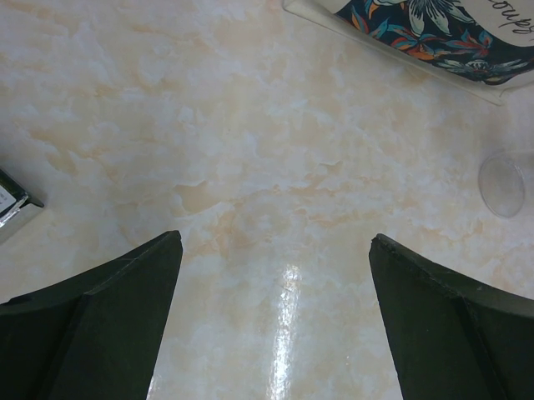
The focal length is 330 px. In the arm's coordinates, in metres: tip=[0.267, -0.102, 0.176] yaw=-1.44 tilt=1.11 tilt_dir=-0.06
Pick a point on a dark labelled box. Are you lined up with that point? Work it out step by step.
Dark labelled box: pixel (19, 206)
Where the gripper would land if lowered straight down: (213, 254)
Error right in the image ≈ -0.141 m
Error up in the image ≈ 0.029 m
Image right, in the arm's axes = (cos(yaw), sin(yaw)) = (cos(-1.44), sin(-1.44)) = (0.130, -0.991)
Image up, in the arm's axes = (-sin(yaw), cos(yaw)) = (0.991, 0.130)
Move = error right × image right + error up × image up = -0.141 × (0.130, -0.991) + 0.029 × (0.991, 0.130) = (0.010, 0.144) m
New position = tip + move = (0.267, -0.102) + (0.010, 0.144) = (0.277, 0.042) m
Length of the move = √(0.010² + 0.144²) = 0.144 m
Lined up (within 0.02 m)? 0.144 ≥ 0.02, so no
